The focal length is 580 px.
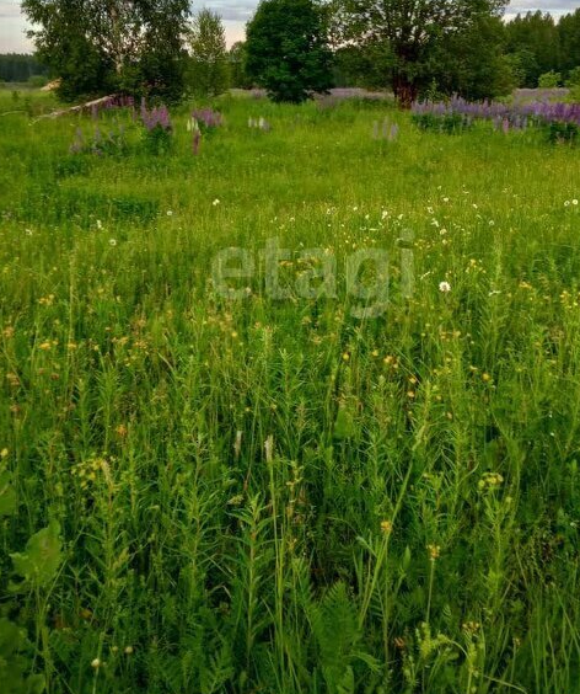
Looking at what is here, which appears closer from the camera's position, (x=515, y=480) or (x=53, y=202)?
(x=515, y=480)

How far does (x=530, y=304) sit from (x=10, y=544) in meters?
3.13

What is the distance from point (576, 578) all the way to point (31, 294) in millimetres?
3769

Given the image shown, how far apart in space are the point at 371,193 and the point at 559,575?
21.9 ft

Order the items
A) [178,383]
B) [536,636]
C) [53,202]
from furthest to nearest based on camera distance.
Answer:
[53,202] → [178,383] → [536,636]

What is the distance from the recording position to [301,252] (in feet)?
15.8

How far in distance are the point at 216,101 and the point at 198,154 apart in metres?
13.7

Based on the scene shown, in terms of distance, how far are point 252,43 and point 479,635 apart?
27537 mm

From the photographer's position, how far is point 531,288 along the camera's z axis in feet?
12.3

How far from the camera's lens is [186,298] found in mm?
4161

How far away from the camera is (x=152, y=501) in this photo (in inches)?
82.7

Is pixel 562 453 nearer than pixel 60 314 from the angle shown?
Yes

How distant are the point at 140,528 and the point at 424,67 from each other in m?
25.7

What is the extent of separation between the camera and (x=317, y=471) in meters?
2.34

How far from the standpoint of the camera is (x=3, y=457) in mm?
2094

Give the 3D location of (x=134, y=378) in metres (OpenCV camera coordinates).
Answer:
(-0.77, 0.15, 2.93)

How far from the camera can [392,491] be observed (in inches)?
81.7

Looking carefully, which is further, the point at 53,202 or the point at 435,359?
the point at 53,202

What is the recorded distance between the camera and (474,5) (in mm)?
23689

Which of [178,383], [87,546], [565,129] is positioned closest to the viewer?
[87,546]

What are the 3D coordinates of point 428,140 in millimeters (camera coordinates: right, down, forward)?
(2840, -4229, 11680)

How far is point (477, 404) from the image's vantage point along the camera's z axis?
2576 millimetres

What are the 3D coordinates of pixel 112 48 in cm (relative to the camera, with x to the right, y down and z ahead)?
(-699, -1176, 2279)
